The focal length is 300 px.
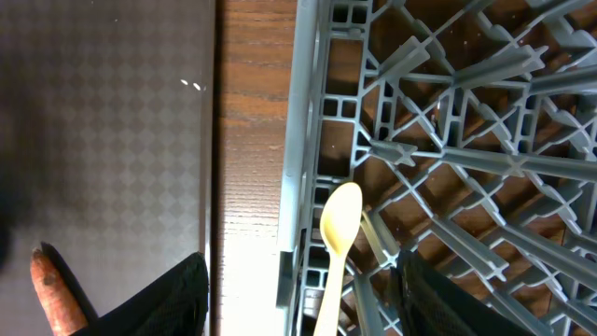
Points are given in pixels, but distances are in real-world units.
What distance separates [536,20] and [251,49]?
203mm

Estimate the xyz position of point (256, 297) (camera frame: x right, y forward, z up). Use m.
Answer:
(-0.034, 0.263, -0.114)

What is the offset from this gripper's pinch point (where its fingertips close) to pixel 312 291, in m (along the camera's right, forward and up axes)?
(0.014, 0.161, -0.071)

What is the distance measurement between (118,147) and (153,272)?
11.3 centimetres

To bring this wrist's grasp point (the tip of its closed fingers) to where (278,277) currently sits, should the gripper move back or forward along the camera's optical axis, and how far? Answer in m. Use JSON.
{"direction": "forward", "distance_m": 0.065}

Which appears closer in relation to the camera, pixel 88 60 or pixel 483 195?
pixel 483 195

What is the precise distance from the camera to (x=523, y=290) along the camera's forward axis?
0.24 m

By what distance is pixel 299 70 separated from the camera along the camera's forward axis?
141 millimetres

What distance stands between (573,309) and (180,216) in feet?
1.02

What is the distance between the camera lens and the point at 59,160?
0.858 ft

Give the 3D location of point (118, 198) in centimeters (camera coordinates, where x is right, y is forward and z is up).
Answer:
(-15.4, 26.1, -2.8)

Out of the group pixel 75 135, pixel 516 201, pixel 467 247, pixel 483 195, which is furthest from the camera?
pixel 75 135

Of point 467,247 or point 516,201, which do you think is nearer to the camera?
point 467,247

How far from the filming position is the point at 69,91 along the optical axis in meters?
0.25

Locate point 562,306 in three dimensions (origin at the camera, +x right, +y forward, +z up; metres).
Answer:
(0.202, 0.228, -0.106)

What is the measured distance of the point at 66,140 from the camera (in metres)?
0.26

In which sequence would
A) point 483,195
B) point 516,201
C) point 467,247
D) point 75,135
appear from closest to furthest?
point 467,247, point 483,195, point 516,201, point 75,135

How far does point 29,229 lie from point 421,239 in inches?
13.31

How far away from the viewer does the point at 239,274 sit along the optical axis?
262mm

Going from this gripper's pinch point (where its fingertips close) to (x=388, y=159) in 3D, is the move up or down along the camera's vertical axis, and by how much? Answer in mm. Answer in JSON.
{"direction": "up", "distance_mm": 39}

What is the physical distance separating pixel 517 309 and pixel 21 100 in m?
0.42

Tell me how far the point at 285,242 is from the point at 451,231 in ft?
0.38

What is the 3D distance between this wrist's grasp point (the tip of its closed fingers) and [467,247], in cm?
12.6

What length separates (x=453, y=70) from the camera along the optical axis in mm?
212

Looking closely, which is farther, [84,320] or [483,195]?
[84,320]

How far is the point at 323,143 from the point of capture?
241 millimetres

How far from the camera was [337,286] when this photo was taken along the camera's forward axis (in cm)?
22.4
